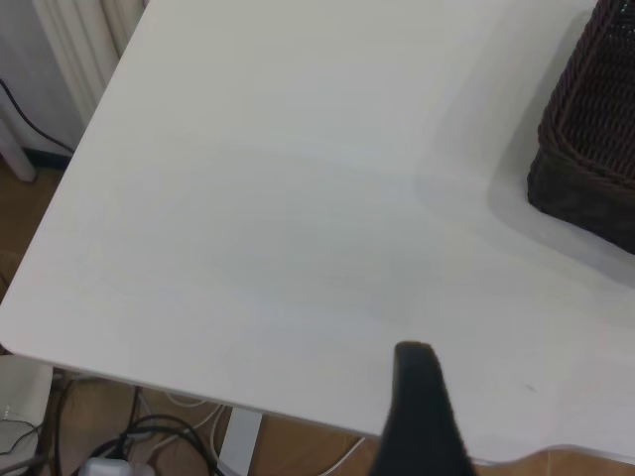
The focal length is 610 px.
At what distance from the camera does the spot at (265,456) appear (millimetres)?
1495 millimetres
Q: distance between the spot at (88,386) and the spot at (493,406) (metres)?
1.358 metres
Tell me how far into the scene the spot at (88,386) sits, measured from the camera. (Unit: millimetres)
1578 millimetres
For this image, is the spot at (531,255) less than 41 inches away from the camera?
Yes
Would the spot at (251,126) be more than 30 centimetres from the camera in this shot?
Yes
